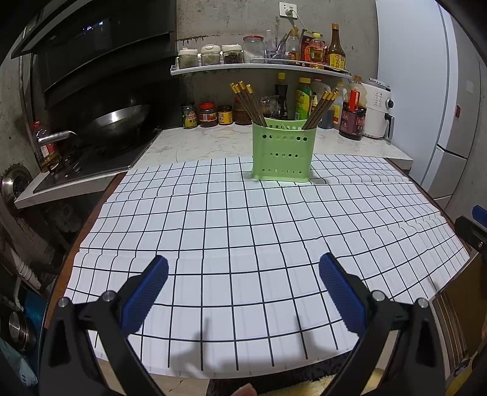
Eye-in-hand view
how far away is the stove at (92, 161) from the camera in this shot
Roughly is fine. 59 centimeters
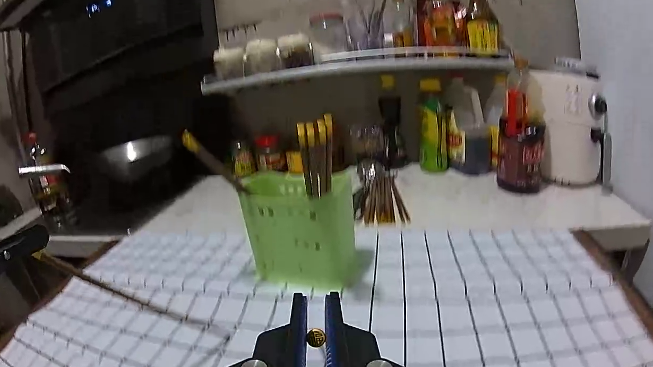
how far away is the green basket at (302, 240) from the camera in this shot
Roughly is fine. 41 centimeters
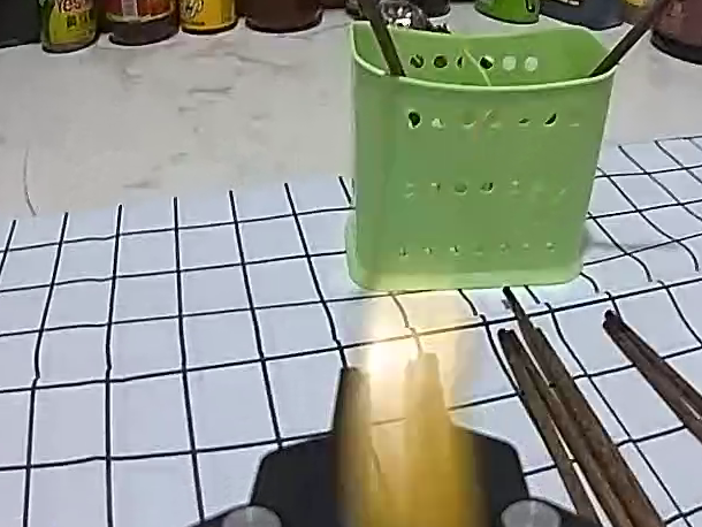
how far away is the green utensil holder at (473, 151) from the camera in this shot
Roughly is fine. 36 centimeters
